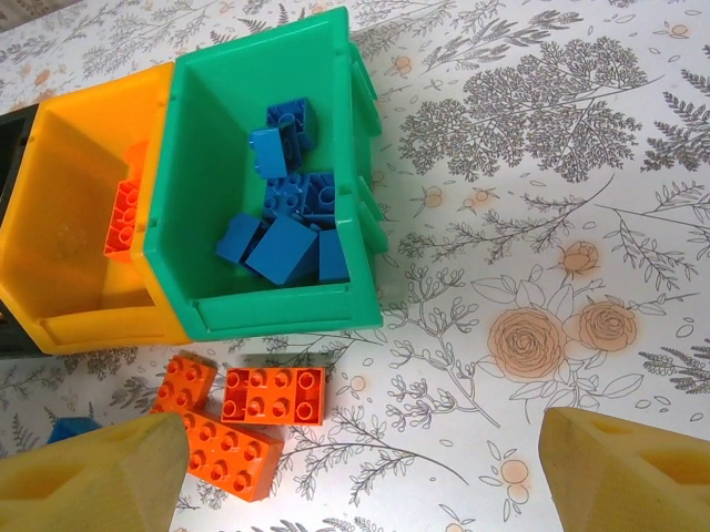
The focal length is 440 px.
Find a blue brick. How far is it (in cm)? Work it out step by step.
Position in the image: (284, 257)
Edge pixels: (271, 281), (304, 227)
Apparent size = sqrt((304 - 271)**2 + (281 - 227)**2) = 63 px
True size ~ 3.8 cm
Depth = focal length * true size / apparent size = 440 * 3.8 / 63 = 26.5 cm
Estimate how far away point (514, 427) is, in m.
0.222
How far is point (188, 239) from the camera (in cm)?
25.6
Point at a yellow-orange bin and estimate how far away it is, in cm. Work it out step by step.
Position in the image: (78, 299)
Edge pixels: (81, 91), (95, 348)
Apparent size = sqrt((95 - 81)**2 + (348 - 91)**2) = 257 px
True size ~ 18.1 cm
Depth = focal length * true size / apparent size = 440 * 18.1 / 257 = 31.0 cm
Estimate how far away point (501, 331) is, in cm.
23.9
